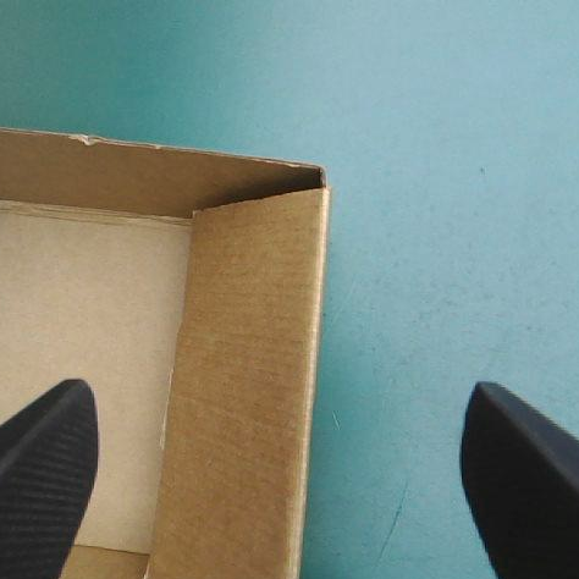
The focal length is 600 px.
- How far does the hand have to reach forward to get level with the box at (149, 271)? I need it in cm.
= 21.1
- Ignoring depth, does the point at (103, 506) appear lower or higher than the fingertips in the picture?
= lower
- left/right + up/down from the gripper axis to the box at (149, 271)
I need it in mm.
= left: 71 and down: 50
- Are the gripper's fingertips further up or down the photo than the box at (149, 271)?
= down
